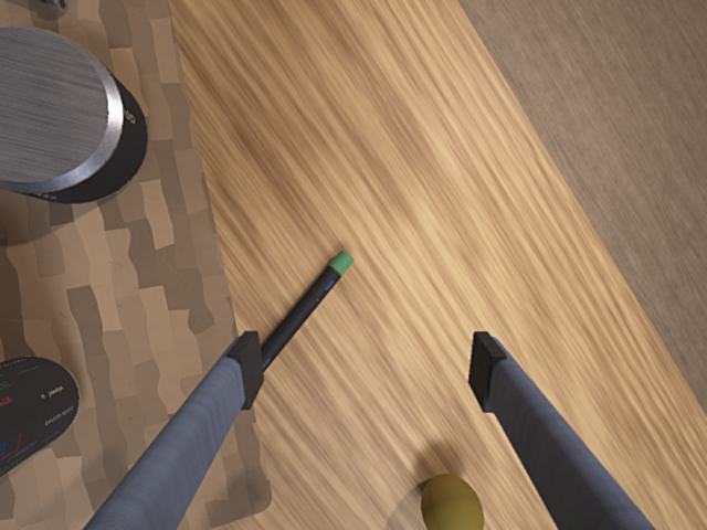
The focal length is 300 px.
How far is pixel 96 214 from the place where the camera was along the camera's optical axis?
181 millimetres

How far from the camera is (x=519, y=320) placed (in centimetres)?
23.0

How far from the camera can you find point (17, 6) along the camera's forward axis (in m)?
0.18

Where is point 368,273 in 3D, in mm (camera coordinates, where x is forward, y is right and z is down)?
(210, 11, 6)

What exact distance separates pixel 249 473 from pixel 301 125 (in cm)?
23.6

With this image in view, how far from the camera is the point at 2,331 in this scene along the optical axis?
6.77 inches

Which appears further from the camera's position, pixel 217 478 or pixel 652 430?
pixel 652 430

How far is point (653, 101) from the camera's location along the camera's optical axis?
4.019 feet

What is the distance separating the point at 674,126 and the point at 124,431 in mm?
1954

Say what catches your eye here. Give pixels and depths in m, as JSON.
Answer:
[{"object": "can", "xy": [64, 120], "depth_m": 0.148}, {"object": "marker", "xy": [305, 307], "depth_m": 0.190}, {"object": "ball", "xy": [451, 505], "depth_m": 0.183}]

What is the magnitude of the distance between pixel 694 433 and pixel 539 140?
0.29 meters

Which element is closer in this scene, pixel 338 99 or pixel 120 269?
pixel 120 269

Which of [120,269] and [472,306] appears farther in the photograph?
[472,306]

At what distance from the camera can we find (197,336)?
0.19 metres

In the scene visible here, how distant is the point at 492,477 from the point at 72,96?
35.7 centimetres

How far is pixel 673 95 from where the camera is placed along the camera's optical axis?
124.3 centimetres

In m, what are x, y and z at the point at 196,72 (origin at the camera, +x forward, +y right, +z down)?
(0.193, -0.103, -0.126)

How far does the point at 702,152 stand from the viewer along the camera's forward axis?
1.26 metres
